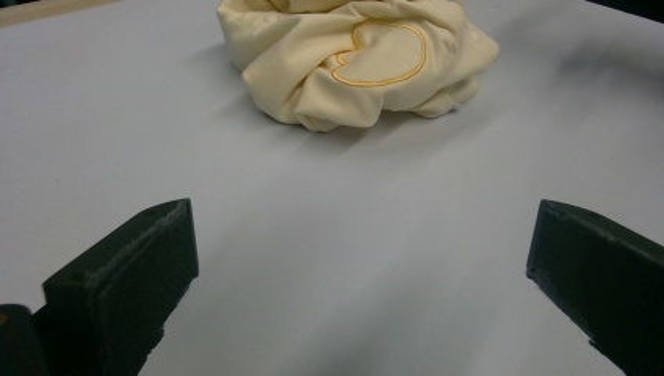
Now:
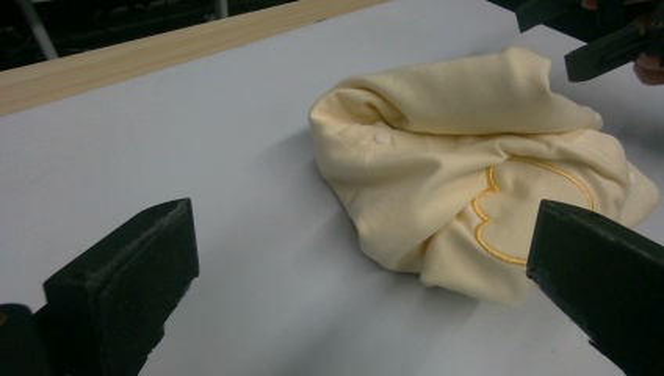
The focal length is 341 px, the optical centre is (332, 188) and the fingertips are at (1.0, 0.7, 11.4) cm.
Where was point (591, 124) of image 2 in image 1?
out of view
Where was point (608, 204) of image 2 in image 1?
[438, 44]
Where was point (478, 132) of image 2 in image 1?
[339, 1]
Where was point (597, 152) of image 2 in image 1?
[433, 7]
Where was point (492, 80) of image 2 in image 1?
out of view
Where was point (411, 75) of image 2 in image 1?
out of view
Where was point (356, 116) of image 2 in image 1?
[253, 7]
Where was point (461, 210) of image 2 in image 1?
[324, 60]
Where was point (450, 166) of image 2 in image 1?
[311, 23]
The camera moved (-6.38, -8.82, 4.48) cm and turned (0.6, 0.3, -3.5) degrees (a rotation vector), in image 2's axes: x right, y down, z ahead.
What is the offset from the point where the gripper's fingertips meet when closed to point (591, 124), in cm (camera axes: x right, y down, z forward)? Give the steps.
Same point in image 1: out of view, so can't triangulate
Estimated depth ≈ 18.5 cm
Right of the camera ≈ 14.2 cm
Down from the camera ≈ -3.5 cm
Offset = (right, down, depth) - fingertips = (14.2, -3.5, 18.5) - (1.0, 0.7, 11.4) = (13.2, -4.2, 7.1) cm
Between the fingers? no
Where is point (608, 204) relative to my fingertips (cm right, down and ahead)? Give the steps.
Same point in image 1: (438, 44)
Lens distortion: small
With the camera's turn undone = (438, 44) rotated by (-0.6, -0.3, 3.5) degrees = (444, 55)
Disparity in x = 444 - 608 = -164 px
Pixels from centre = 444 - 332 = 112 px
Depth = (focal length * move right - pixels from centre * move ahead) / disparity = (341 * (-6.38) - 112 * 4.48) / (-164) = (-2175.58 - 501.76) / (-164) = -2677.34 / (-164) = 16.3 cm
Right of the camera ≈ 13.4 cm
Down from the camera ≈ 0.8 cm
Offset = (right, down, depth) - fingertips = (13.4, 0.8, 16.3) - (1.0, 0.7, 11.4) = (12.4, 0.1, 4.9) cm
Between the fingers? no
